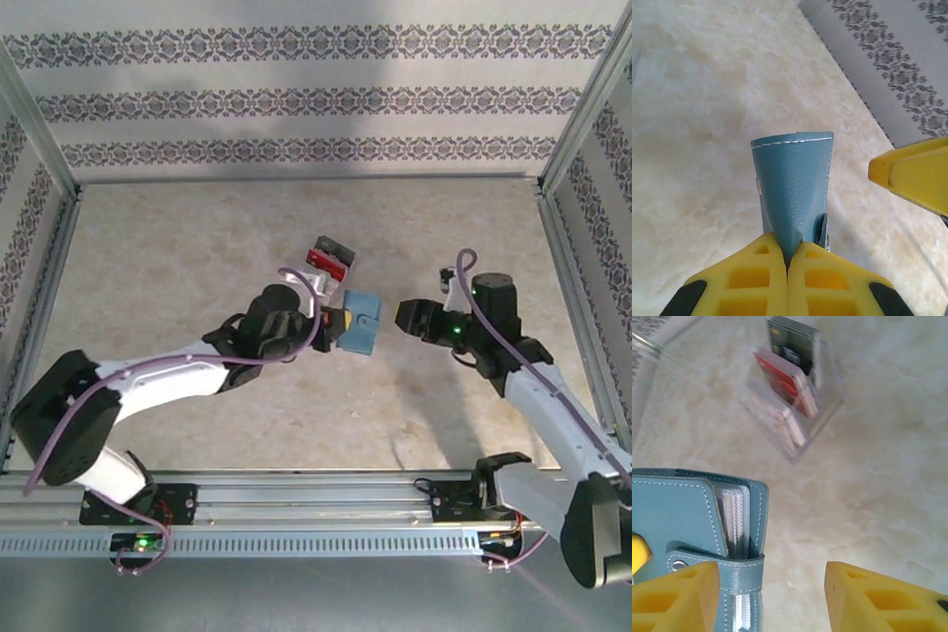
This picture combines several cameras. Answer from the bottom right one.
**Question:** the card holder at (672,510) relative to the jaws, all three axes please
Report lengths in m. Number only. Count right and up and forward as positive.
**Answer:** [-0.050, 0.000, 0.042]

